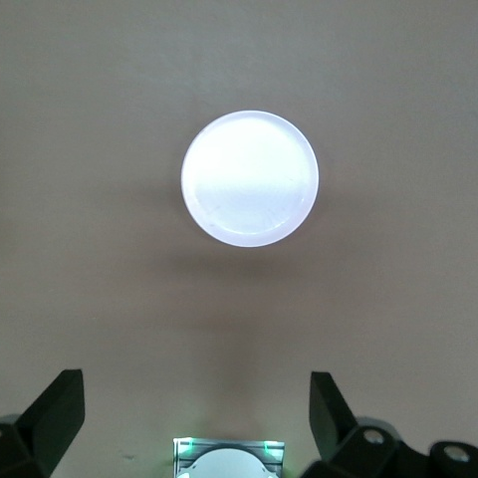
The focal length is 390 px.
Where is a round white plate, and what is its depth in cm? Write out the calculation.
Position in the image: (249, 168)
Endpoints: (181, 178), (318, 178)
Apparent span = 318 − 181 = 137 px
Real span ≈ 18.3 cm
Depth = focal length × real span / apparent span = 390 × 18.3 / 137 = 52.1 cm
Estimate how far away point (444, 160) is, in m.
0.524
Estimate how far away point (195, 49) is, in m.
0.485
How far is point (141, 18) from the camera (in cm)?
47.5
